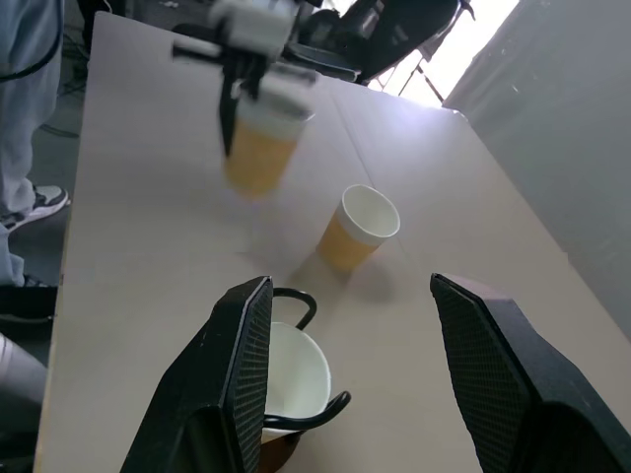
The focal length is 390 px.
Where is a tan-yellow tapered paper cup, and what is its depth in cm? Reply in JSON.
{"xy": [353, 243], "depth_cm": 42.7}
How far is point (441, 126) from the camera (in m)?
0.903
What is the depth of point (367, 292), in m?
0.471
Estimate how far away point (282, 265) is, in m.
0.442
